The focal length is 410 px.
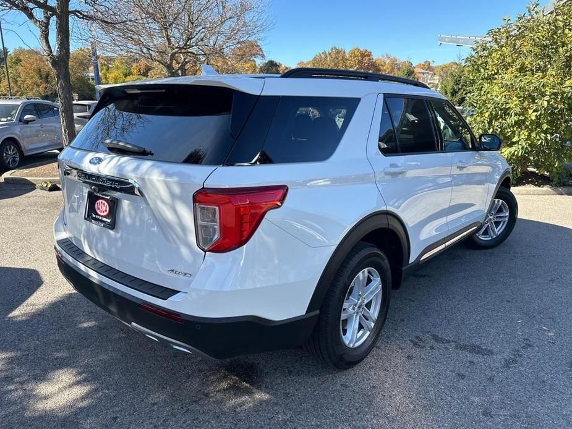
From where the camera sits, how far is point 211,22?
52.1 ft

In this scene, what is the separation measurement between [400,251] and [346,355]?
89 centimetres

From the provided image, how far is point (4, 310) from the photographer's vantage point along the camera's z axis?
3.46 metres

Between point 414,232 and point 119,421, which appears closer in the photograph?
point 119,421

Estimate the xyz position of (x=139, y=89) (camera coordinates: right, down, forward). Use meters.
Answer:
(-0.93, -0.79, 2.57)

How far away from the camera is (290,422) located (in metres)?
2.30

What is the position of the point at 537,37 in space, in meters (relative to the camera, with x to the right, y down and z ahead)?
(5.00, -3.52, 8.07)

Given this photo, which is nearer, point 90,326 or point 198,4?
point 90,326

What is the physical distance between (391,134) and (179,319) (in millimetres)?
1924

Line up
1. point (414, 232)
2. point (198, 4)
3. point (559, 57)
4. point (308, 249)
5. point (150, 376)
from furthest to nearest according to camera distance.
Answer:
point (198, 4)
point (559, 57)
point (414, 232)
point (150, 376)
point (308, 249)

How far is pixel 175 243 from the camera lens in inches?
80.3

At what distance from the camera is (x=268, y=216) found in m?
1.99

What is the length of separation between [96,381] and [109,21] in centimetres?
912

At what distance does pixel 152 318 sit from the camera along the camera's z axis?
82.8 inches

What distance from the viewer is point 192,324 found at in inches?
77.8

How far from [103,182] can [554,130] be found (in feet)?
28.6

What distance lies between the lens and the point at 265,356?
114 inches

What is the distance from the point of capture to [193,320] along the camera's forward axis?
1.97 meters

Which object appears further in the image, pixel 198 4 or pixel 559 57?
pixel 198 4

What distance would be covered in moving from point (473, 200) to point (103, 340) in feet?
11.9

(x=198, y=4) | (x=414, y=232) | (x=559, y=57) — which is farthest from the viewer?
(x=198, y=4)

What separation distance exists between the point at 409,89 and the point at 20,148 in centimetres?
1010

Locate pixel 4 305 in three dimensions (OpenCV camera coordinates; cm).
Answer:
(-244, 79, 353)
